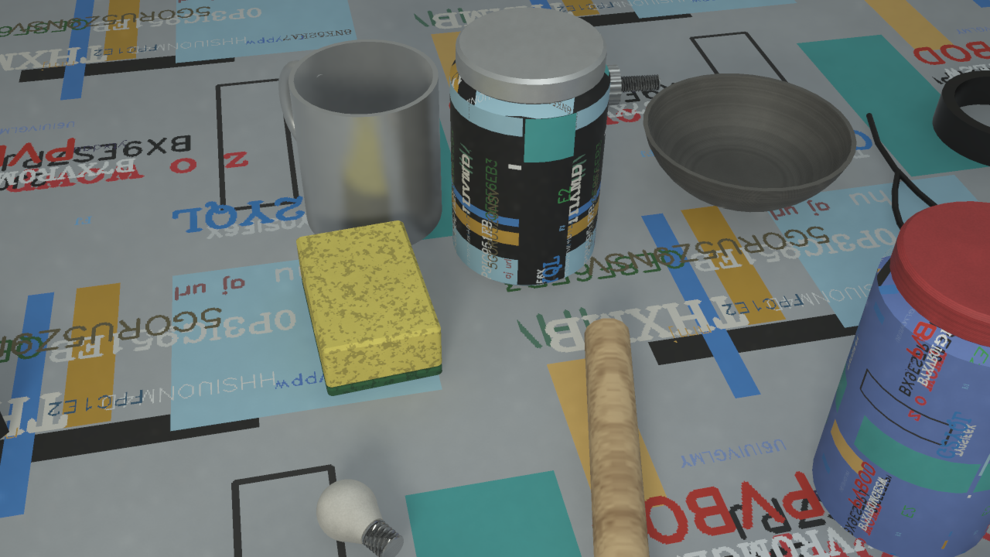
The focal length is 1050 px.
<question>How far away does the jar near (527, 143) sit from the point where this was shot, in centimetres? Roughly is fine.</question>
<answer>55</answer>
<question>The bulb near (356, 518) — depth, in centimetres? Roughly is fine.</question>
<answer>47</answer>
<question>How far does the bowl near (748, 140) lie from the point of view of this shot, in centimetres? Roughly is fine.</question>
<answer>73</answer>
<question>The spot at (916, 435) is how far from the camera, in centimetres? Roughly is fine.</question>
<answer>43</answer>
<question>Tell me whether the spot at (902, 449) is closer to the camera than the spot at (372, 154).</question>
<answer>yes</answer>
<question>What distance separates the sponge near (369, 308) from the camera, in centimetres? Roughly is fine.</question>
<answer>56</answer>
